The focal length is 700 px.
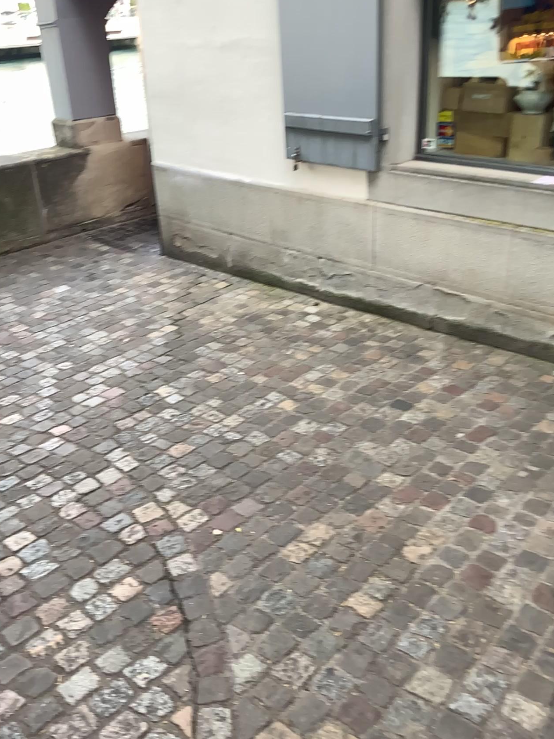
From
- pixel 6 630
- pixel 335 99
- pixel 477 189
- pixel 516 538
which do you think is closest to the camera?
pixel 6 630

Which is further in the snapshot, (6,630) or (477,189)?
(477,189)

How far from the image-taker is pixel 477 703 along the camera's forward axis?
173 centimetres

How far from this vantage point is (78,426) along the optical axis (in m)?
3.19

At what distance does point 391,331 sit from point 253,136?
1510mm

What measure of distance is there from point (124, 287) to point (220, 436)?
2.19 m

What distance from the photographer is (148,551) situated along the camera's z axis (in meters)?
2.36

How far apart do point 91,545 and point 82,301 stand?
2578 millimetres

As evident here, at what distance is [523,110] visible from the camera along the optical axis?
3.67m

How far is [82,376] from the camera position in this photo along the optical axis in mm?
3659

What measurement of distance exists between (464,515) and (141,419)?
1.52 meters

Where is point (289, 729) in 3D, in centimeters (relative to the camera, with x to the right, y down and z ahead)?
(3, 86, 171)

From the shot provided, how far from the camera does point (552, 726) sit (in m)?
1.66

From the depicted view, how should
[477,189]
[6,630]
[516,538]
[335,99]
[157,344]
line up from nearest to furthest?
[6,630] → [516,538] → [477,189] → [335,99] → [157,344]

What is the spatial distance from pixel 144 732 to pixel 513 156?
3.26 meters

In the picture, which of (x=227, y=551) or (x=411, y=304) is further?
(x=411, y=304)

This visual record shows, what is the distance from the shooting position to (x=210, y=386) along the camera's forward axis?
11.4ft

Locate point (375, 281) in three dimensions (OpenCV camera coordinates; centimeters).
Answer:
(56, -51, 400)

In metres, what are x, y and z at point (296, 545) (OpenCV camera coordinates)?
(0.06, 0.58, 2.34)

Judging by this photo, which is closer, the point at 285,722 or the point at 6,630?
the point at 285,722

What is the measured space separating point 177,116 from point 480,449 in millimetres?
3203

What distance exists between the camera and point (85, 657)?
77.6 inches

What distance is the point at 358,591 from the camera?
2.12 m
